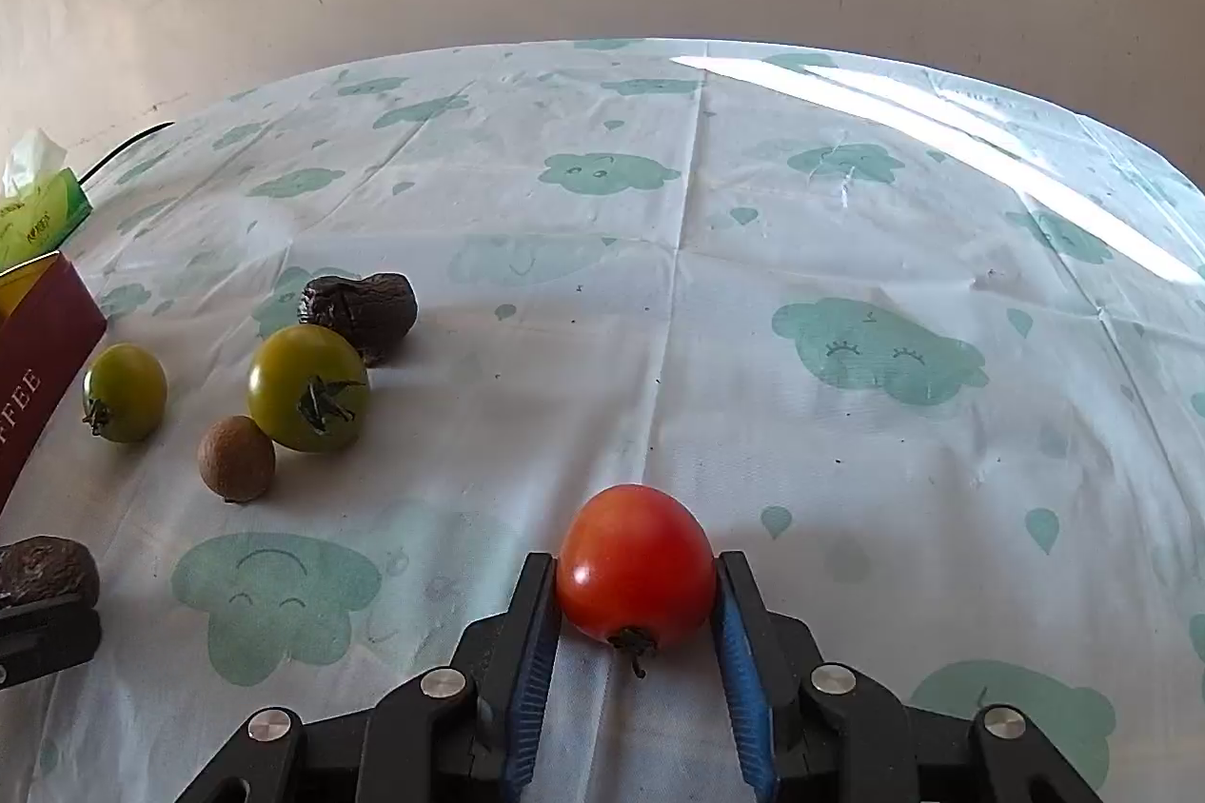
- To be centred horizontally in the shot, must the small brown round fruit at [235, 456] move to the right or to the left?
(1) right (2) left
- 1
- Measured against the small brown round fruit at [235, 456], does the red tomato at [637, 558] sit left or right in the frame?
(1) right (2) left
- 1
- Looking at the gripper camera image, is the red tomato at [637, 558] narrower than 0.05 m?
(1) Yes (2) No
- 1
